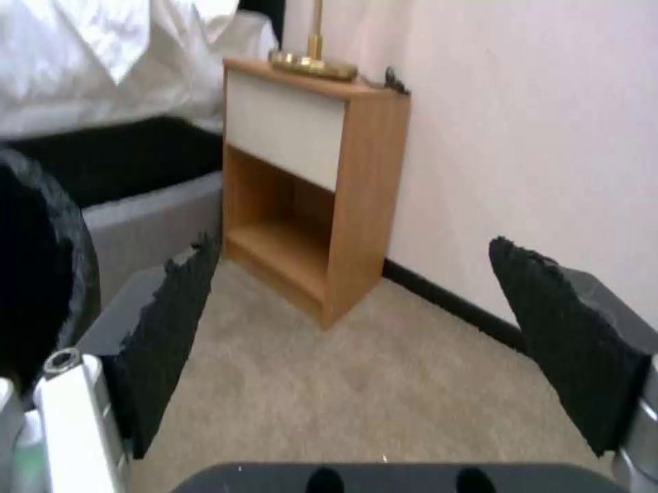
Question: What's the depth of the surface at x=382, y=260 in this frame (cm)?
Answer: 104.6

Question: Depth estimate for the surface at x=179, y=136, please. In cm, please.
Answer: 85.7

Question: Depth of the surface at x=480, y=156 from the viewer (cm)?
Answer: 86.1

Question: camera to the surface at x=126, y=228 distance pls
In cm, please.
Answer: 74.4

Question: Distance, the surface at x=374, y=127 to the surface at x=417, y=413 (cm)?
Answer: 49.1

